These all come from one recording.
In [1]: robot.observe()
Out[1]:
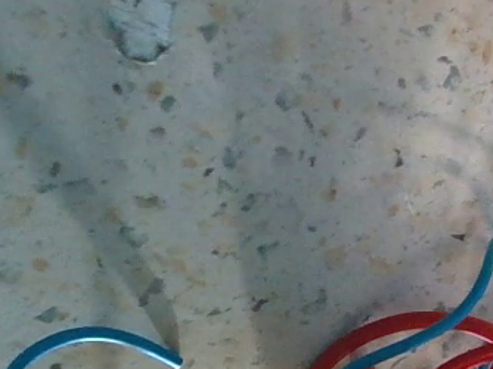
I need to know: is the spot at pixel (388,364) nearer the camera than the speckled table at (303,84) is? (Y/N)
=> N
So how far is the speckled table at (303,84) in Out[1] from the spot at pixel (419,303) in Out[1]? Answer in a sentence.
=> The distance separating the speckled table at (303,84) in Out[1] and the spot at pixel (419,303) in Out[1] is roughly 4.8 cm.
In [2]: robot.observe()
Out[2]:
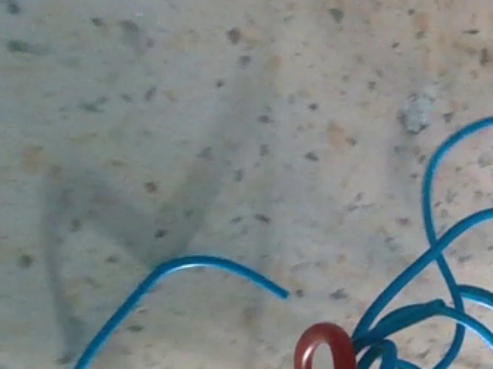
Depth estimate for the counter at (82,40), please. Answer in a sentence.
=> The distance between the lens and the counter at (82,40) is 9.6 cm.
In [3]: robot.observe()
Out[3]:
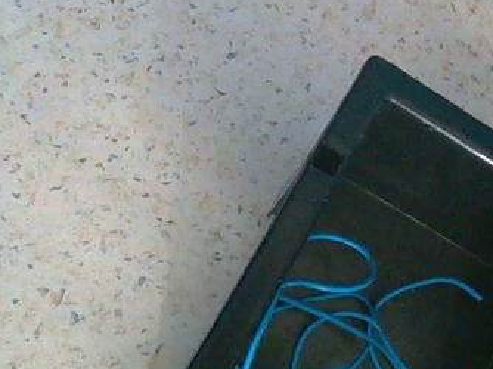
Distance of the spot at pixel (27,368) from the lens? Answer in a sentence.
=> Relative to the camera, the spot at pixel (27,368) sits at a depth of 20.9 cm.
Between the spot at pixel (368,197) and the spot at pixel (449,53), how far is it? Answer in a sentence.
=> The distance from the spot at pixel (449,53) to the spot at pixel (368,197) is 7.9 cm.
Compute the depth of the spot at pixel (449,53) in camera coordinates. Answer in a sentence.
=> Measured from the camera, the spot at pixel (449,53) is 25.0 cm away.
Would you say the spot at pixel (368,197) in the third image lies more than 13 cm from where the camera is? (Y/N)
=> Y
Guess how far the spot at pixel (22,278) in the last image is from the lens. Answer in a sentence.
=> From the lens, the spot at pixel (22,278) in the last image is about 21.5 cm away.
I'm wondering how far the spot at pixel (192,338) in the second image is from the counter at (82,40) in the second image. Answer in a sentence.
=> The vector from the counter at (82,40) in the second image to the spot at pixel (192,338) in the second image has a length of 5.6 cm.
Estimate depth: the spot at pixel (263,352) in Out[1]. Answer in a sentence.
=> Looking through the camera, the spot at pixel (263,352) in Out[1] is about 9.5 cm away.
